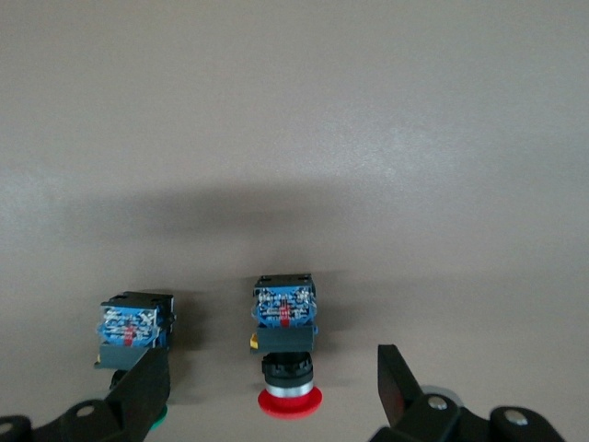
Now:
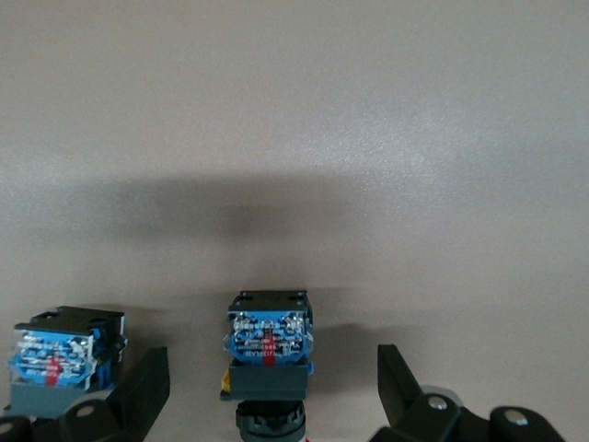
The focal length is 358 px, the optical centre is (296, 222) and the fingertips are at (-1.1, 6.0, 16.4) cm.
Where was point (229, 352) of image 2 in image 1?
[256, 317]
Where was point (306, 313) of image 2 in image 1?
[310, 288]
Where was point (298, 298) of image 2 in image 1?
[305, 278]
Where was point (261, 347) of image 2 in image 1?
[279, 313]
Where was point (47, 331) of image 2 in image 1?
[124, 307]
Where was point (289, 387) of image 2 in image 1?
[300, 342]
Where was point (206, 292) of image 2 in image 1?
[235, 276]
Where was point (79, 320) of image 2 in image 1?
[144, 300]
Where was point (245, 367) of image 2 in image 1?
[267, 328]
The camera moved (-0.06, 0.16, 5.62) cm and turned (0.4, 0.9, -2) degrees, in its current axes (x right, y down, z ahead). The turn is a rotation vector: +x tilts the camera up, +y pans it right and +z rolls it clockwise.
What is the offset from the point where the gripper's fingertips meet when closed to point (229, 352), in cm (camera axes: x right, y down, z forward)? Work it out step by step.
Match in image 1: (256, 317)
Lens distortion: small
With the camera's turn undone = (256, 317) rotated by (-0.4, -0.9, 2) degrees = (247, 318)
Shift in y = 318 - 352 = -34 px
Pixels from centre = 318 - 222 = 96 px
Depth = (focal length * move down - pixels from centre * move ahead) / shift = (358 * 0.16 - 96 * 5.62) / (-34) = (57.28 - 539.52) / (-34) = -482.24 / (-34) = 14.2 cm
Right of the camera = (x - centre x) * depth / focal length = (229 - 296) * 14.2 / 358 = -2.7 cm
Down from the camera = (y - centre y) * depth / focal length = (352 - 222) * 14.2 / 358 = 5.2 cm
From the fingertips = (right, down, depth) - fingertips = (-2.7, 5.2, 14.2) - (-1.1, 6.0, 16.4) = (-1.6, -0.8, -2.2) cm
Between the fingers? maybe
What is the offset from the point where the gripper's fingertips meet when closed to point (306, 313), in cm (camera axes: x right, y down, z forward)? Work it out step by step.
Match in image 1: (310, 288)
Lens distortion: small
With the camera's turn undone = (310, 288) rotated by (-0.4, -0.9, 2) degrees = (302, 291)
Shift in y = 291 - 313 = -22 px
Pixels from centre = 291 - 222 = 69 px
Depth = (focal length * move down - pixels from centre * move ahead) / shift = (358 * 0.16 - 69 * 5.62) / (-22) = (57.28 - 387.78) / (-22) = -330.5 / (-22) = 15.0 cm
Right of the camera = (x - centre x) * depth / focal length = (306 - 296) * 15.0 / 358 = 0.4 cm
Down from the camera = (y - centre y) * depth / focal length = (313 - 222) * 15.0 / 358 = 3.8 cm
From the fingertips = (right, down, depth) - fingertips = (0.4, 3.8, 15.0) - (-1.1, 6.0, 16.4) = (1.5, -2.2, -1.4) cm
Between the fingers? no
